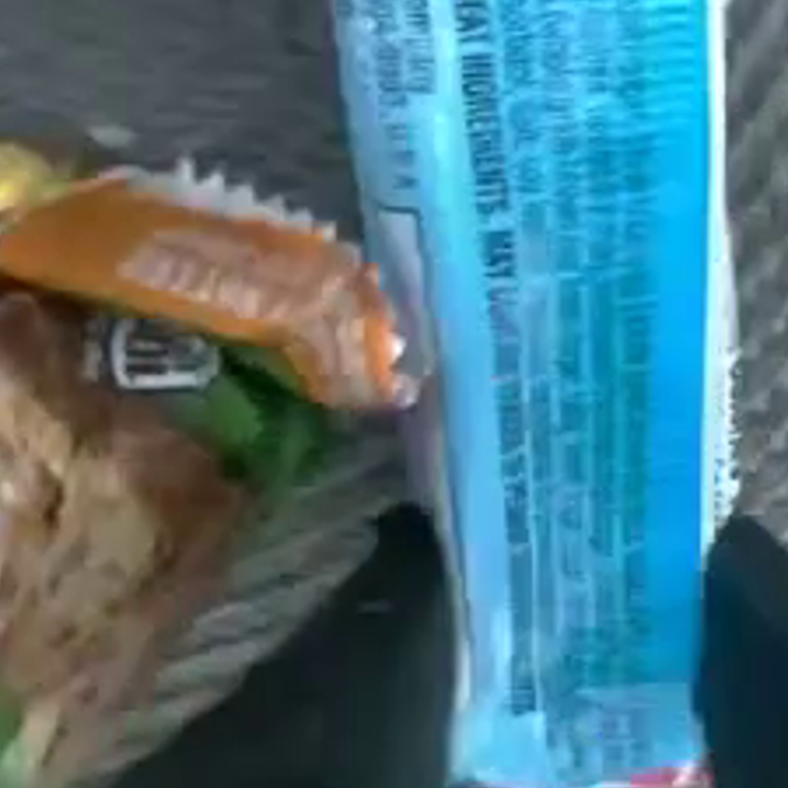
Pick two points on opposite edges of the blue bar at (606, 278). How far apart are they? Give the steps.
Real size ~ 2.7 cm
Opposite edges: (386, 278), (730, 278)
Size in pixels = 730 - 386 = 344 px
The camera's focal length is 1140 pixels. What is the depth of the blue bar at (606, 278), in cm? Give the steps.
Depth = focal length * real size / size in pixels = 1140 * 2.7 / 344 = 8.9 cm
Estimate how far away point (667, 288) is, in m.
0.089
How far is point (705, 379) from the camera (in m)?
0.091
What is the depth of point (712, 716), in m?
0.093
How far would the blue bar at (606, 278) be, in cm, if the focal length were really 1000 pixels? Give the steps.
Depth = focal length * real size / size in pixels = 1000 * 2.7 / 344 = 7.8 cm
